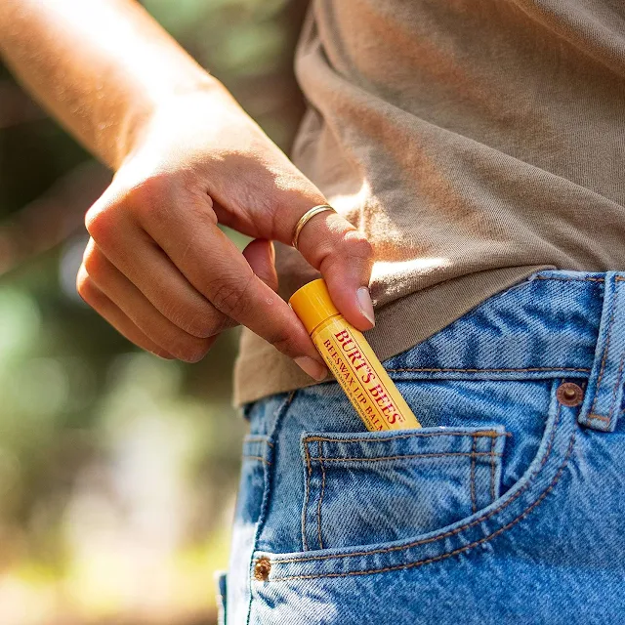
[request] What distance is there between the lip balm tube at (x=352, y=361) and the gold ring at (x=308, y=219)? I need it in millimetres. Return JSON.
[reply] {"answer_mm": 56}
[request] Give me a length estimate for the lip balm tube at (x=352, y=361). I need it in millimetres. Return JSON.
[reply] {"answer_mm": 61}
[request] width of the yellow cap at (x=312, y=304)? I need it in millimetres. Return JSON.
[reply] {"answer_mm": 17}
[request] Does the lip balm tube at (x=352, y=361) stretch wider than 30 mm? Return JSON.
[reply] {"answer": false}
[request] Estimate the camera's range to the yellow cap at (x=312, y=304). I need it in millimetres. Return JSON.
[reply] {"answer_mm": 368}
